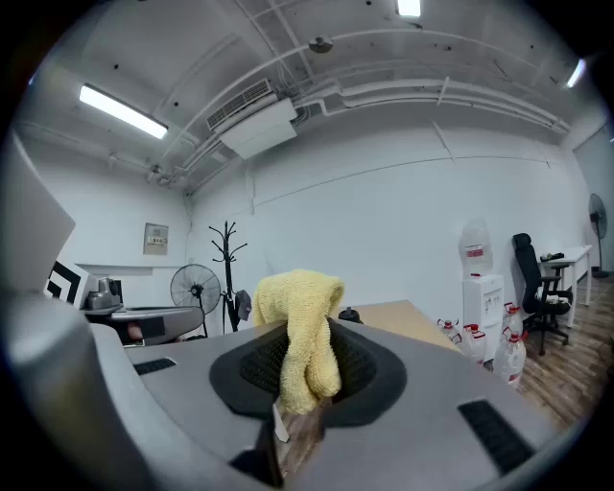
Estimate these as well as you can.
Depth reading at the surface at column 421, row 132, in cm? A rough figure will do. 135cm
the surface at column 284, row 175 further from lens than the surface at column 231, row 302 yes
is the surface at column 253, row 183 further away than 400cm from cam no
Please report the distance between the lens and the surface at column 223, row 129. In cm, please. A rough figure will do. 155cm
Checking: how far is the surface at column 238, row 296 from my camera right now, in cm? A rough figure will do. 141cm
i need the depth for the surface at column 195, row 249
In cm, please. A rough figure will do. 274cm
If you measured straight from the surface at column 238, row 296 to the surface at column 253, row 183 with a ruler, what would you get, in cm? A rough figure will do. 182cm
